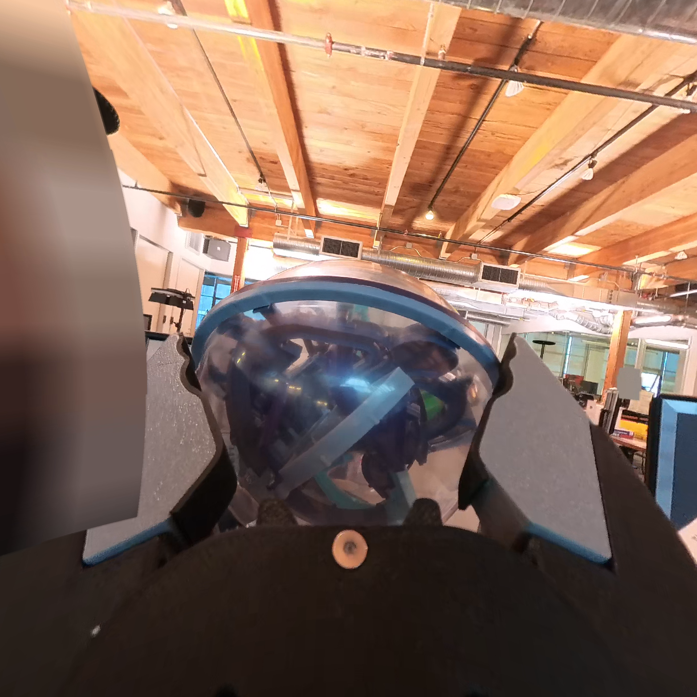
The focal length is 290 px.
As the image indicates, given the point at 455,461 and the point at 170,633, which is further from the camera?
the point at 455,461

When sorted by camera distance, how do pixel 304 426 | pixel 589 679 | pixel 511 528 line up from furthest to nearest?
pixel 304 426 > pixel 511 528 > pixel 589 679

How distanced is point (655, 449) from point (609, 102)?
2.669 m

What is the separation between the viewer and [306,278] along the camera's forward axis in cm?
10.8

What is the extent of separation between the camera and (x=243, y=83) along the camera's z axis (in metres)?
2.777

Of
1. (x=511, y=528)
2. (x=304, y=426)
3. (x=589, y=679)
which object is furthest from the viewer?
(x=304, y=426)

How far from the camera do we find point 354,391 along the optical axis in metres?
0.113

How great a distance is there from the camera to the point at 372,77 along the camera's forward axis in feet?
8.240

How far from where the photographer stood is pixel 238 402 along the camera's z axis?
121 millimetres

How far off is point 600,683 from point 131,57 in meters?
3.981

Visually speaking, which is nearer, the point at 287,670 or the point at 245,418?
the point at 287,670

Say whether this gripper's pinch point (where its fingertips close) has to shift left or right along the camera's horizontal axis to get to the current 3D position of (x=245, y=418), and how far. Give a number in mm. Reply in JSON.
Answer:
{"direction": "left", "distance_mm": 42}

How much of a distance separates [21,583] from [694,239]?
18.511ft

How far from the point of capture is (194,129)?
3.453 metres

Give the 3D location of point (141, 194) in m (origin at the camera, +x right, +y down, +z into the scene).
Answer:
(-3.295, -2.442, 4.644)

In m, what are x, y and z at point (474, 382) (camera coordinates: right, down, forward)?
(0.050, 0.013, 0.116)

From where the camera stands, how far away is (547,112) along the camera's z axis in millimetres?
2576

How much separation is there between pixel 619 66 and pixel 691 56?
0.600 meters

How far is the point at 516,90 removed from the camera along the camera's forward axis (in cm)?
221.0

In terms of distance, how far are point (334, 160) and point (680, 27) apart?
3.132m

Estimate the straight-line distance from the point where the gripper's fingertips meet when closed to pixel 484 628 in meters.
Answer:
0.125

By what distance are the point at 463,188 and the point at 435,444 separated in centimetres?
458.4

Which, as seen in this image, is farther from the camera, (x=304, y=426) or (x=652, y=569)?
(x=304, y=426)

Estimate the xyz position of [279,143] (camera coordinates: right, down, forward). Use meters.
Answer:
(-0.708, -2.101, 2.993)

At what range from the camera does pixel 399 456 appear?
0.397ft

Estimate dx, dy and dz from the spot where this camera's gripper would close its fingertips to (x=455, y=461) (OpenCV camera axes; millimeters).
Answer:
(46, 62, -29)
